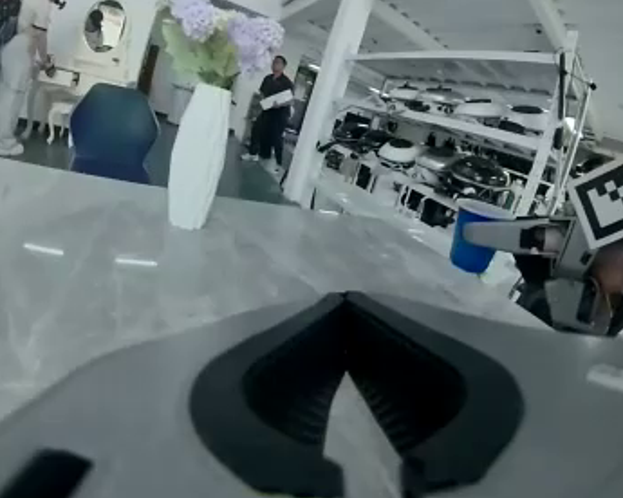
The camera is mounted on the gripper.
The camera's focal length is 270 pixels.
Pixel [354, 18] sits 1946 millimeters from the camera.
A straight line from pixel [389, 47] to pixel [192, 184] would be 4845 millimeters long.
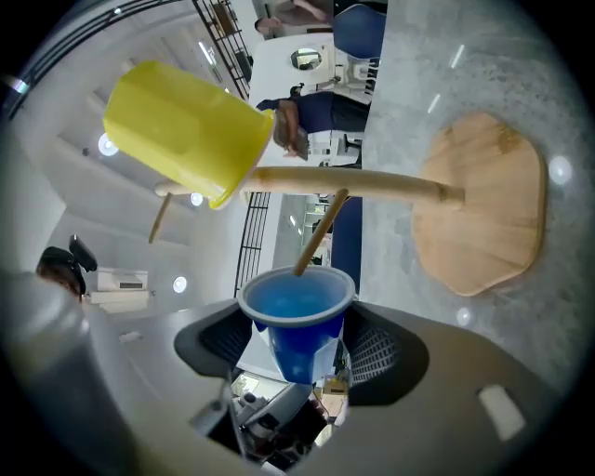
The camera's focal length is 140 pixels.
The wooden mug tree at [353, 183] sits 94 millimeters from the camera.
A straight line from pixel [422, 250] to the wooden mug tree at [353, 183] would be 135 millimeters long.
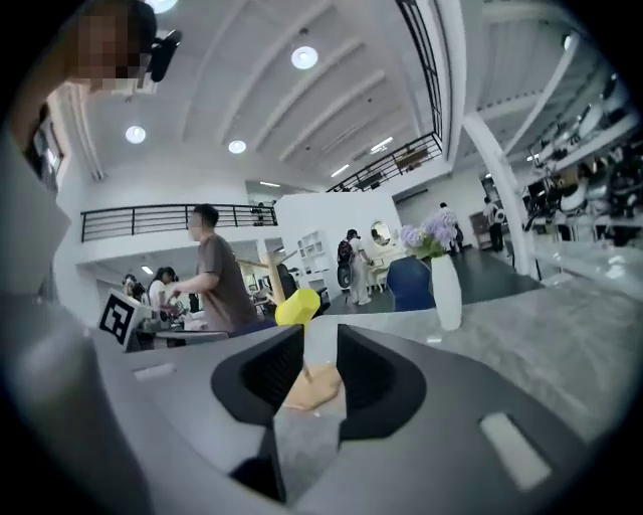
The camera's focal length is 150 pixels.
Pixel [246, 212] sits 4997 millimeters from the camera.
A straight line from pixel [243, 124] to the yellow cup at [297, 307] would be 6510 millimeters long.
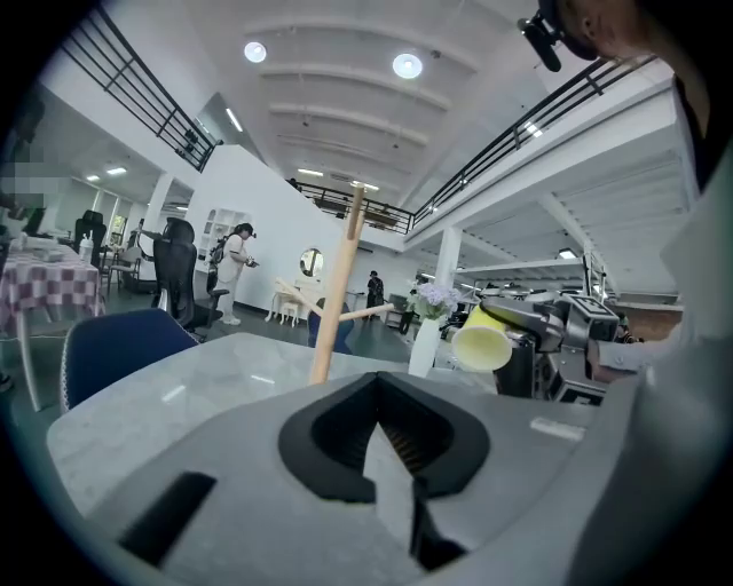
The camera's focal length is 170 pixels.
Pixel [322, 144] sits 5324 millimeters from the camera.
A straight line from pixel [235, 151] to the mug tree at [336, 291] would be 5165 millimeters long.
